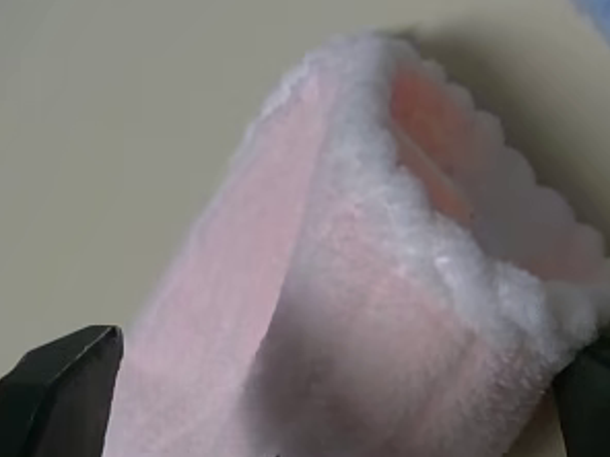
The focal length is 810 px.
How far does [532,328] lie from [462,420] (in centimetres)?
2.0

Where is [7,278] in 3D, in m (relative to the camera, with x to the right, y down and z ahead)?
(-0.150, 0.026, 0.398)

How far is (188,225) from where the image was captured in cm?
25.2

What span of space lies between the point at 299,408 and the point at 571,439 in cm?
4.1

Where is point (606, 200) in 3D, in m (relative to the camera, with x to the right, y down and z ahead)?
(0.049, -0.004, 0.136)

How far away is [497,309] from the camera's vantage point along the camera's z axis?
0.106 meters

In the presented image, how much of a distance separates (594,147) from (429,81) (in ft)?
0.101

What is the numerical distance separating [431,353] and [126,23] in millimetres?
268

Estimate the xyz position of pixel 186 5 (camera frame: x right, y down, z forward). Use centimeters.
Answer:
(-4.3, -8.0, 29.6)

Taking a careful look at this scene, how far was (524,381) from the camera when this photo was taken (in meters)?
0.113

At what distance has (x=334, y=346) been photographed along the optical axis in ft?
0.398

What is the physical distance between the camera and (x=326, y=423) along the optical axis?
127 mm

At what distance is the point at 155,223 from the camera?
273 mm

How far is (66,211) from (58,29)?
0.420 ft

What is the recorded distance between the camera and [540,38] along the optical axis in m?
0.158

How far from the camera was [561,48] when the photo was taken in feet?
0.501

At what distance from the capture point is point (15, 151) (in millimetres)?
443
